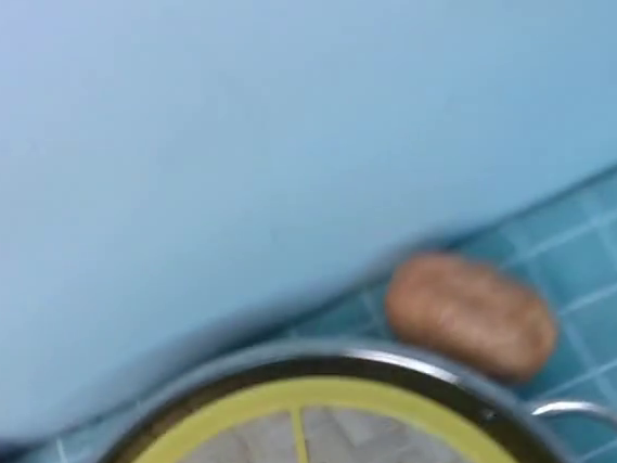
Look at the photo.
The point at x=266, y=52 or the point at x=261, y=393: which one is farther away from the camera?
1. the point at x=261, y=393
2. the point at x=266, y=52

1

The point at x=351, y=433 or the point at x=12, y=107: which one is farther away from the camera?
1. the point at x=12, y=107
2. the point at x=351, y=433

2

The point at x=25, y=164 or the point at x=475, y=285: which one is farther away from the camera?
1. the point at x=25, y=164
2. the point at x=475, y=285

2

Work out how far the point at x=601, y=22 is from the camera's viewpoint.
1. 18.2 cm
2. 40.0 cm

2

What is the Euclidean distance between the point at x=351, y=433 and the point at x=601, y=22?
1. 19.7 cm
2. 11.7 cm
3. 33.3 cm
4. 6.9 cm

1

If I drew a straight line from the point at x=12, y=107 to the point at x=475, y=285, how long would it be?
1. 27.4 cm
2. 42.3 cm
3. 11.5 cm
4. 17.8 cm

1

